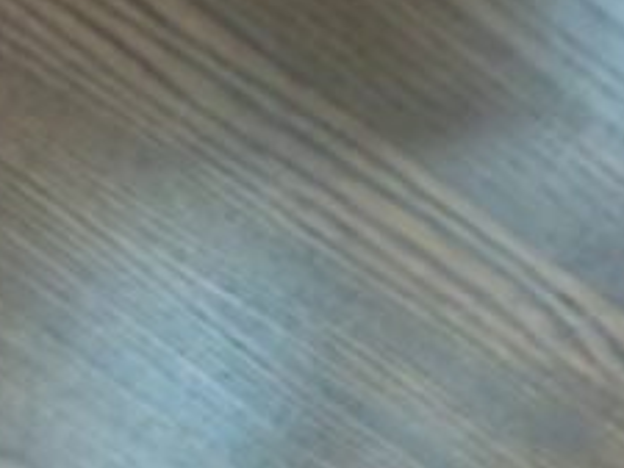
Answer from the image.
In this photo, does pixel [522, 181] lie less than 50 cm from the point the shot was taken from?
A) No
B) Yes
Answer: B
Can you tell me whether pixel [375, 23] or pixel [367, 450] is closer to the camera?
A) pixel [367, 450]
B) pixel [375, 23]
Answer: B
Depth to pixel [250, 222], please.
A) 262.5 cm
B) 122.0 cm
C) 26.3 cm
D) 56.7 cm
Answer: C
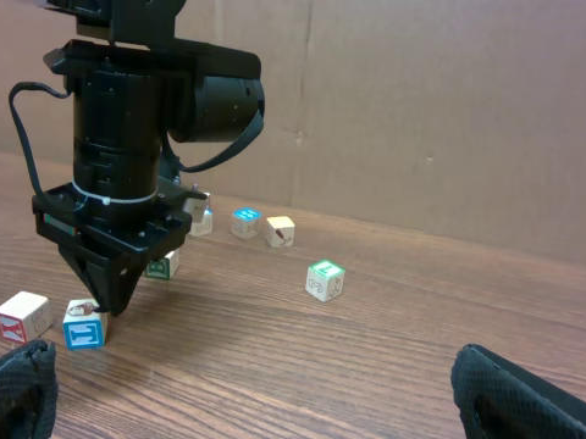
In this photo, does pixel [110, 304] lie less than 12 cm from the point the shot was taken from?
A) Yes
B) No
Answer: B
Can you tell me whether pixel [120, 240] or pixel [374, 159] is closer to the camera?
A) pixel [374, 159]
B) pixel [120, 240]
Answer: B
Depth to pixel [510, 89], please.
A) 29.0 cm
B) 51.8 cm
Answer: B
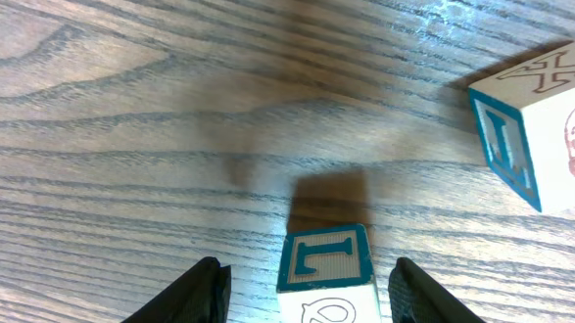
In this photo, does pixel [38, 40] lie less than 20 cm from the point the shot was taken from?
A) No
B) Yes
Answer: B
Can you tell me whether pixel [527, 85] or pixel [273, 188] is closer to the camera?
A) pixel [273, 188]
B) pixel [527, 85]
Answer: B
Depth to pixel [521, 79], please.
A) 7.9 cm
B) 26.1 cm
C) 14.3 cm
Answer: A
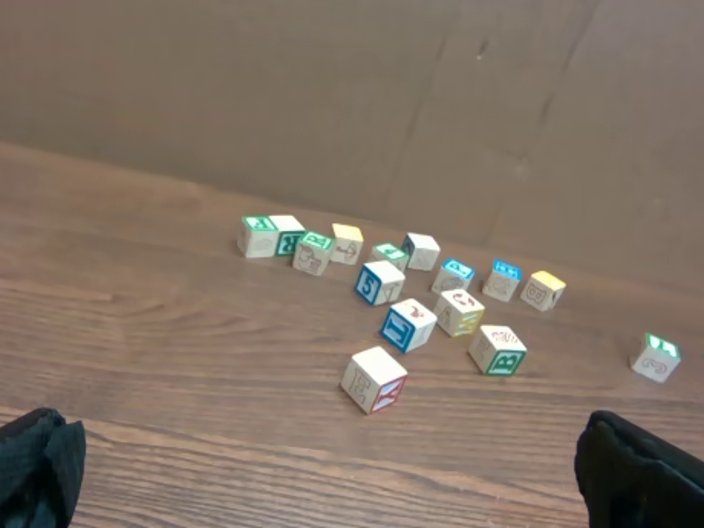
In this photo, does pixel [277, 308] lie less than 30 cm from the point the shot was taken from?
A) No
B) Yes
Answer: A
Depth to pixel [49, 150], please.
A) 59.6 cm
B) 92.1 cm
Answer: A
